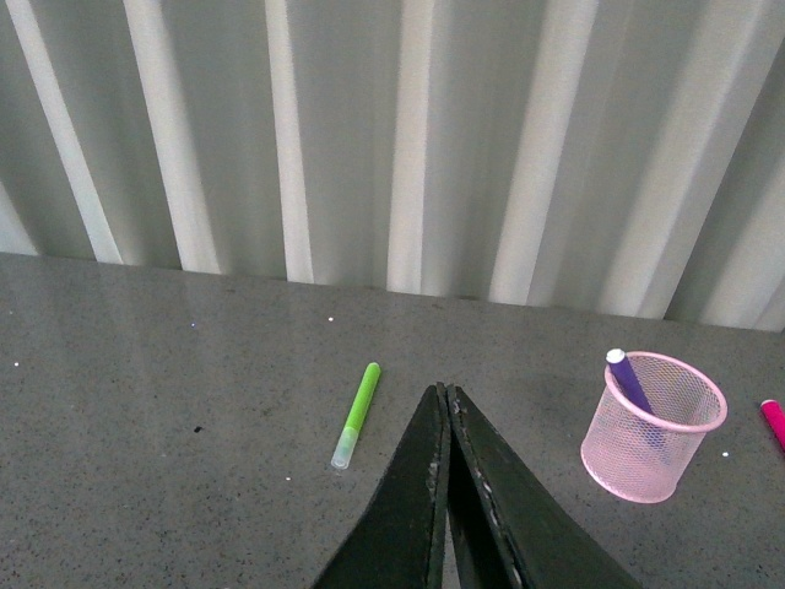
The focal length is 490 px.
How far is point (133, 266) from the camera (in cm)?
72.2
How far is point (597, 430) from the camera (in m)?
0.417
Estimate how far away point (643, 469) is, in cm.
38.8
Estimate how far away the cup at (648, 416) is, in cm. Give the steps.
Physical span: about 12.5 cm
Endpoints: (601, 484), (685, 365)
Span in the image = sqrt((685 - 601)^2 + (484 - 365)^2) = 146 px
Depth = focal length * physical span / span in the image = 490 * 12.5 / 146 = 42.0 cm
